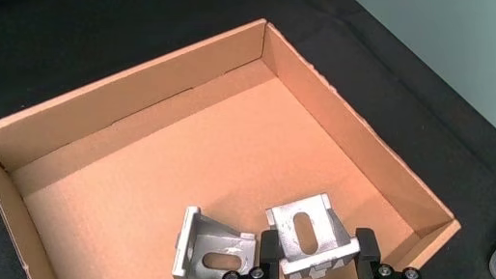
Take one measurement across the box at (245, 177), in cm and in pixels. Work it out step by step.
Real span ≈ 20.6 cm
Opposite edges: (21, 262), (372, 130)
Span in the image = √((372 - 21)² + (262 - 130)²) = 375 px
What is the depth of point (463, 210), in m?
0.278
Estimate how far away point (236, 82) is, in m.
0.305
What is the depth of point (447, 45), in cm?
64.6
